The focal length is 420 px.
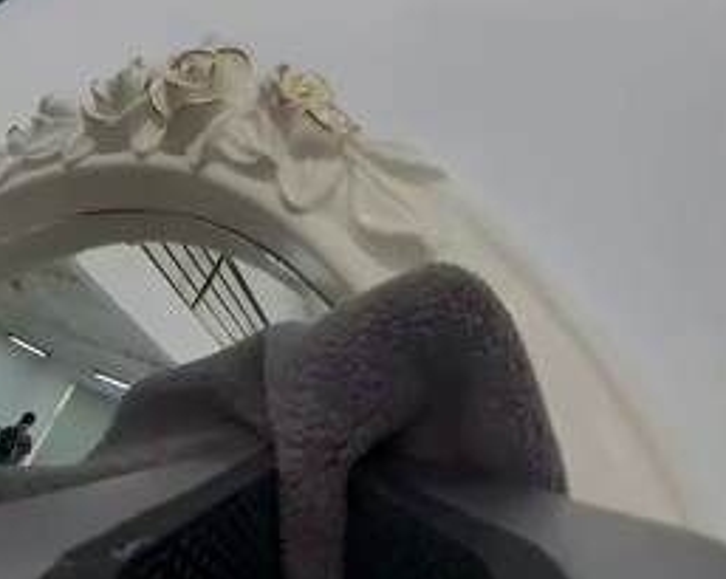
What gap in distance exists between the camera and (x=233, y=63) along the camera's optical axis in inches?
6.91

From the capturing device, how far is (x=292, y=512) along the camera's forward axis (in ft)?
0.326

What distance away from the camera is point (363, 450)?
9.9cm

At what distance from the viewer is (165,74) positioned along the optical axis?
0.178m

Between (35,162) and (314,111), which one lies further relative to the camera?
(35,162)

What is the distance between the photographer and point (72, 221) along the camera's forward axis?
216 millimetres

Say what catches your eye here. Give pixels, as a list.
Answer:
- mirror (32, 357)
- cloth (374, 368)

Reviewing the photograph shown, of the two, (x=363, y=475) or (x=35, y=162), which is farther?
(x=35, y=162)

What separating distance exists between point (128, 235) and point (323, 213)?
0.486 ft

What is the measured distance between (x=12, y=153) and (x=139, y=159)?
10.5 cm

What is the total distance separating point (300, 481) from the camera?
0.098 metres

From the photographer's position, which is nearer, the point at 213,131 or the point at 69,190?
the point at 213,131

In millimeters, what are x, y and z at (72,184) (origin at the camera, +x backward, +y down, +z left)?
(-196, -55, 157)

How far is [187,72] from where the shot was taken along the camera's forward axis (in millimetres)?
168

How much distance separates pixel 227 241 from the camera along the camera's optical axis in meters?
0.190

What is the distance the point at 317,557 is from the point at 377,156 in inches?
4.78

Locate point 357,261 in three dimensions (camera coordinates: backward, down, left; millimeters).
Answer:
(-125, -8, 2)

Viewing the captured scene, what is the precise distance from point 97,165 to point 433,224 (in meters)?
0.173
